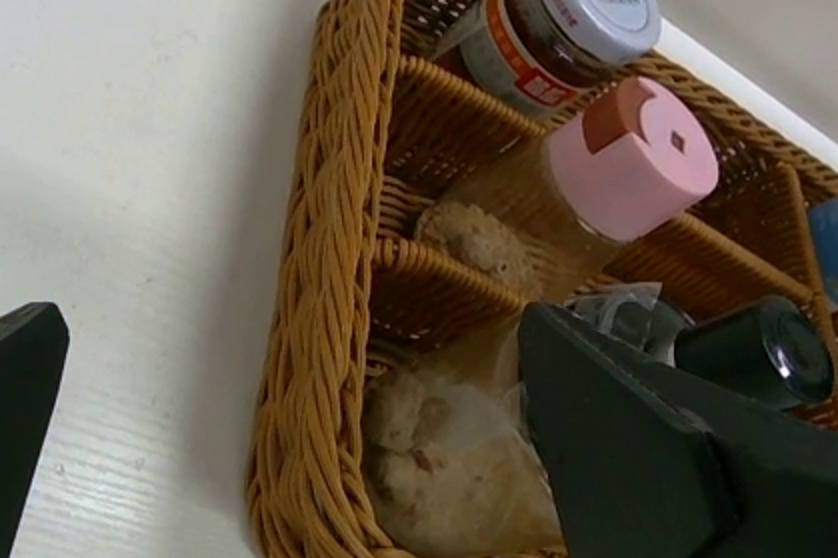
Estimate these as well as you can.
For this frame, decide whether the end effector is aligned with the wicker basket at (335, 285) to within 0.04m.

No.

